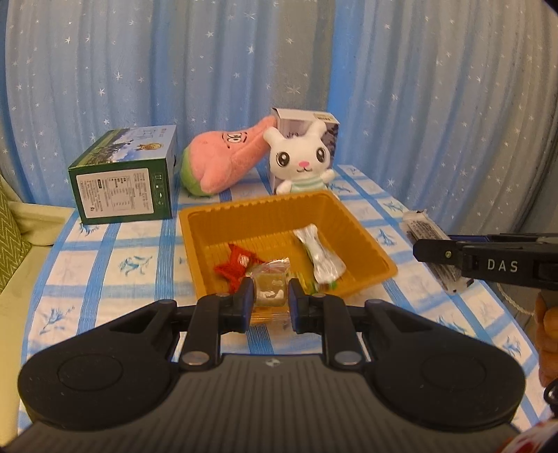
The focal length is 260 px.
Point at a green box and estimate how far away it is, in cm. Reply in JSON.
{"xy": [121, 179], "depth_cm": 40.7}
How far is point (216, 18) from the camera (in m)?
0.55
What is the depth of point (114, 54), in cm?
54.6
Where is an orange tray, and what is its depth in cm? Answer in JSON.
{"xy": [260, 225], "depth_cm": 44.0}
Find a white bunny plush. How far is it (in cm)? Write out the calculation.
Pixel: (299, 161)
Opposite edges: (269, 163), (329, 153)
Apparent span = sqrt((329 - 269)^2 + (163 - 153)^2) = 61 px
Physical span: about 11.9 cm
Distance = focal length * physical span / apparent span = 260 * 11.9 / 61 = 50.7 cm
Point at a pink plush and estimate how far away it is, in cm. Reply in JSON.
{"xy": [218, 158], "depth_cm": 50.8}
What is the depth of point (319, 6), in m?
0.50
